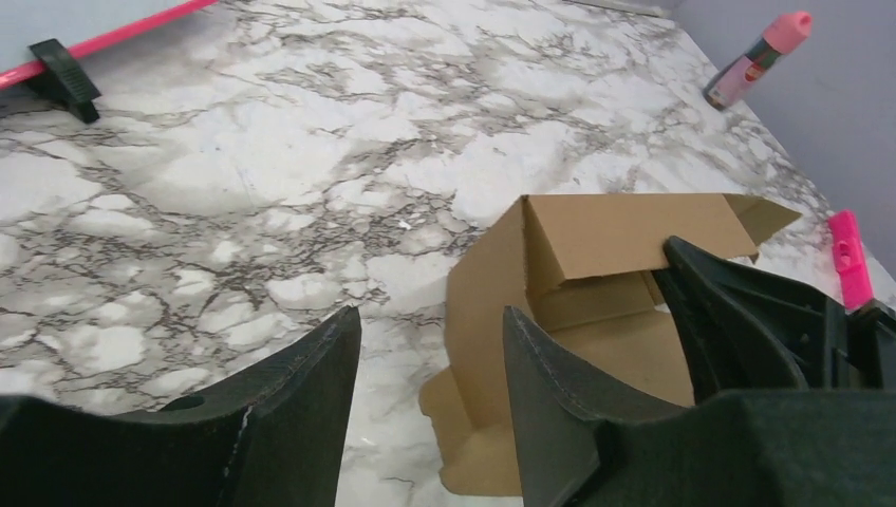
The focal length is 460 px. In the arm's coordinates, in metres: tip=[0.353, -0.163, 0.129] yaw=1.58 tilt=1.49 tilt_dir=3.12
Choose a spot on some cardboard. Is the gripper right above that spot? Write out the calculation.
Cardboard: at (561, 261)
Where the gripper would land: (352, 413)
Error right in the image ≈ 0.072 m
Error up in the image ≈ 0.051 m
Image right, in the arm's axes = (cos(yaw), sin(yaw)) = (cos(1.58), sin(1.58)) = (-0.009, 1.000)
Image up, in the arm's axes = (-sin(yaw), cos(yaw)) = (-1.000, -0.009)
Move = error right × image right + error up × image up = 0.072 × (-0.009, 1.000) + 0.051 × (-1.000, -0.009) = (-0.052, 0.072) m
Target = tip + move = (0.353, -0.163) + (-0.052, 0.072) = (0.301, -0.091) m
Distance to move = √((-0.052)² + 0.072²) = 0.089 m
Lined up (within 0.02 m)? 0.089 ≥ 0.02, so no
